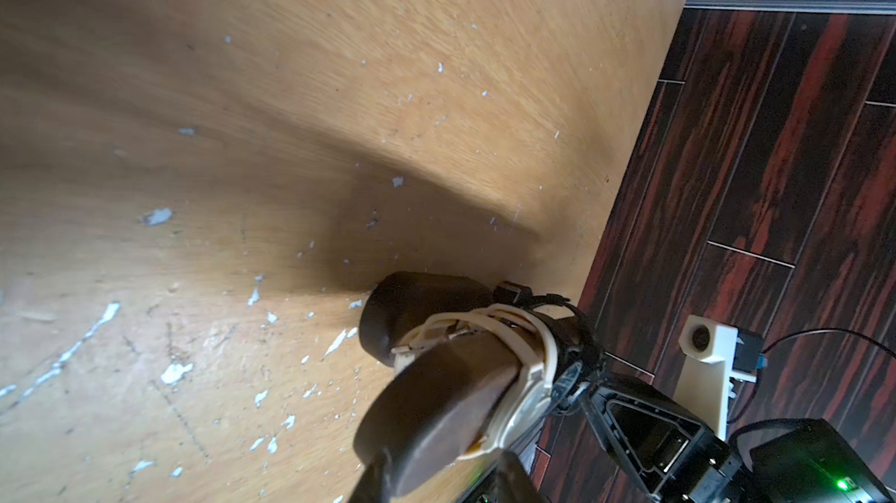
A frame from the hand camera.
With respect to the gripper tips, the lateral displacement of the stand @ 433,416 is 0.001m to the left.
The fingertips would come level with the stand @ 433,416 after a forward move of 0.023m.
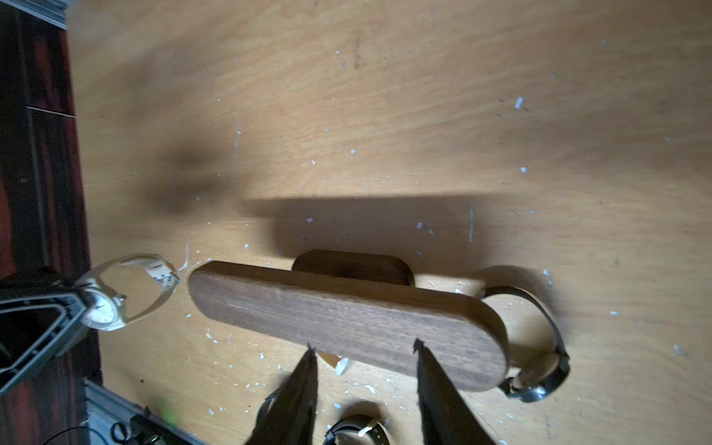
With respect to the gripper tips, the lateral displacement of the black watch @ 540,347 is 0.132m to the right.
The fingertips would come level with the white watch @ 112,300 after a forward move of 0.090m.
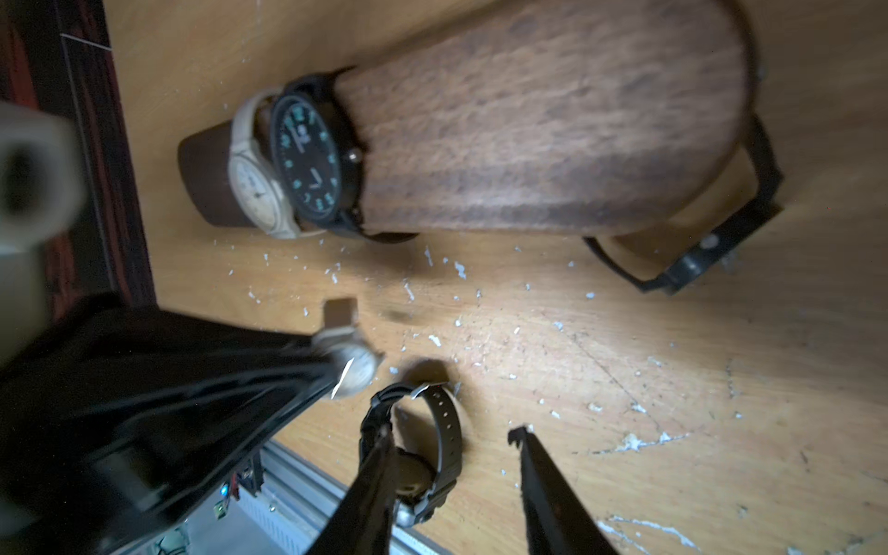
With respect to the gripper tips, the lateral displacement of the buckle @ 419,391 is 0.019m to the left.
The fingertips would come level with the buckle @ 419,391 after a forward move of 0.076m.
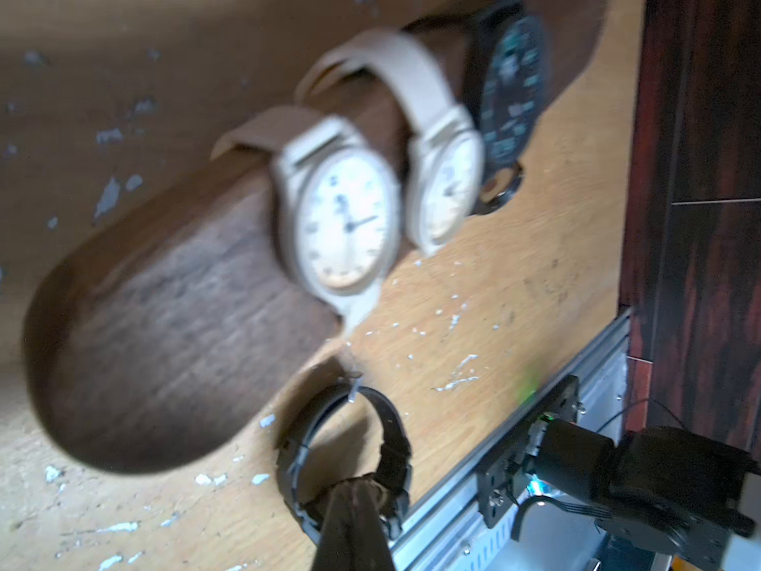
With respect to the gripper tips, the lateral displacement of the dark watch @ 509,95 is 0.050m to the right.
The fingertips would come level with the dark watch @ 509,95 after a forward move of 0.058m.
